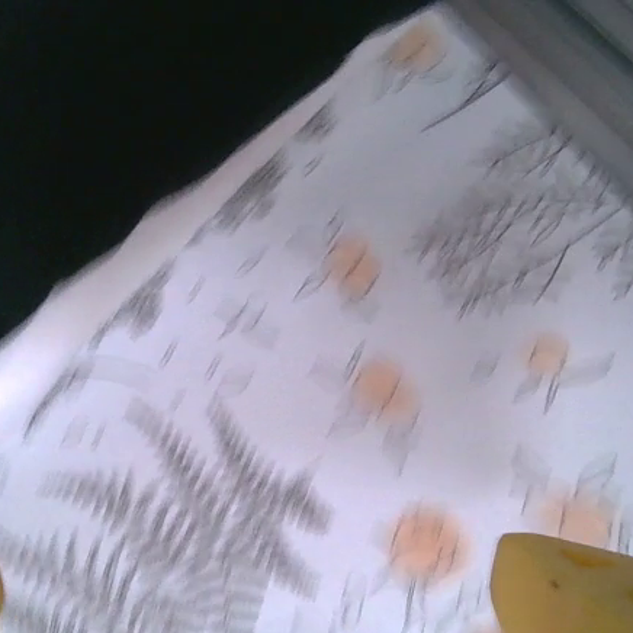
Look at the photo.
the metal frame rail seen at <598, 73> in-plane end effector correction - Right: 3.4 inches, up: 2.9 inches
